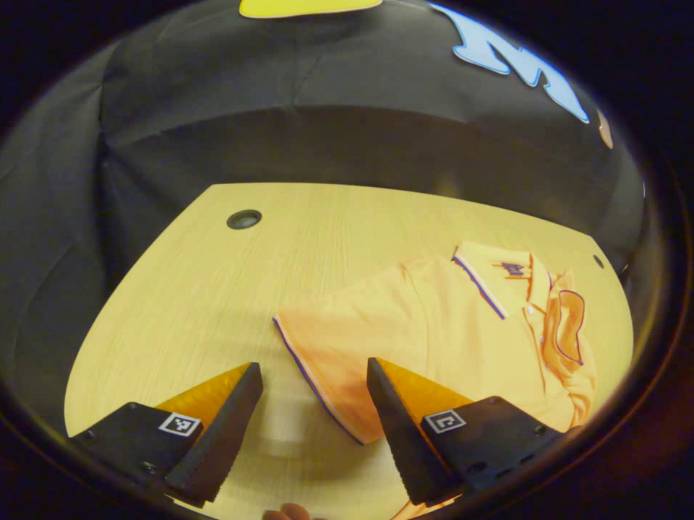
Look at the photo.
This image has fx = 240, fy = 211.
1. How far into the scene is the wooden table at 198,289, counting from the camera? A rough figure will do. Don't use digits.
twenty-two centimetres
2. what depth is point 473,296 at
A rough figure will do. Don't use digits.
twenty-three centimetres
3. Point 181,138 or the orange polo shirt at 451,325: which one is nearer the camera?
the orange polo shirt at 451,325
